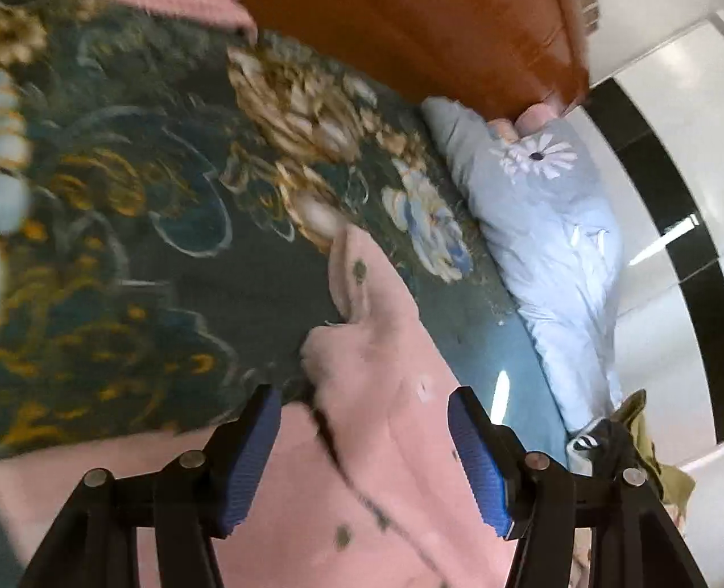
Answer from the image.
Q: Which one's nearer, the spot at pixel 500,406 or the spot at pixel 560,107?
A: The spot at pixel 500,406
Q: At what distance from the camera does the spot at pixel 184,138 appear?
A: 20.7cm
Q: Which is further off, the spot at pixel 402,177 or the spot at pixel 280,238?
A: The spot at pixel 402,177
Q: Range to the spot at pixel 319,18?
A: 42.1cm
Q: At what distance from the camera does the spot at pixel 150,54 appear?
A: 20.2cm
